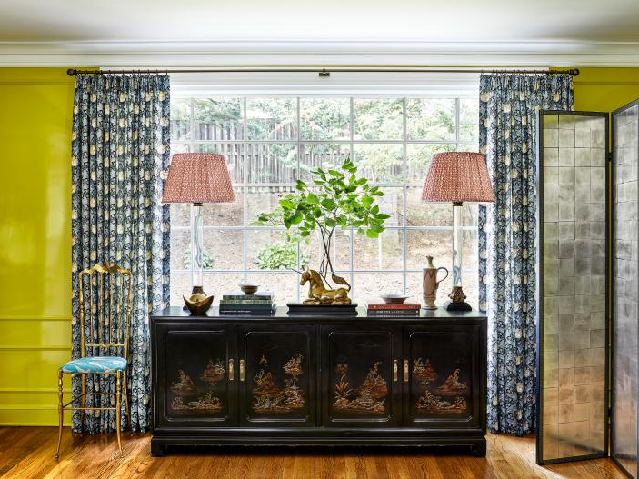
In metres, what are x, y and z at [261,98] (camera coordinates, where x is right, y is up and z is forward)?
(-0.44, 1.05, 4.13)

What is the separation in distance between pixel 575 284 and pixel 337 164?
1.83 m

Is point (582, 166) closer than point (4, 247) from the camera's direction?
Yes

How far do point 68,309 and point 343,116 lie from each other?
8.10 ft

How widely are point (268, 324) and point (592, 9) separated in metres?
2.75

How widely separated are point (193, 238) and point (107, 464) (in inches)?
59.0

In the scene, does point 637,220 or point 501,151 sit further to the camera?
point 501,151

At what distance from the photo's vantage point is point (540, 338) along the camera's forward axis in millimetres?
3284

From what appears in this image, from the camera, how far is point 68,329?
405cm

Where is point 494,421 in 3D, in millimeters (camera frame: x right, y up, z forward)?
(1229, -1274, 3853)

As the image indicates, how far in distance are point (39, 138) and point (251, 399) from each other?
2.43 metres

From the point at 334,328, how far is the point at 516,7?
7.30 ft

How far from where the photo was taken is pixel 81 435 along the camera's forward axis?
3858 mm

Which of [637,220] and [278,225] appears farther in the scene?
[278,225]

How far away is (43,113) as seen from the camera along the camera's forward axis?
13.2 feet

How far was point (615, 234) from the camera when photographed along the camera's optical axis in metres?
3.33

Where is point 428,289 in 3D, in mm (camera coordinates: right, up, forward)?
(727, -333, 3668)

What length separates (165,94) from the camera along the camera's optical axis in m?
3.90

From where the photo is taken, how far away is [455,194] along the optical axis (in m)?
3.50

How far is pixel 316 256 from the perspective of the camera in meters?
4.14

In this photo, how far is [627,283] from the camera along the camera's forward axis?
3.18 m
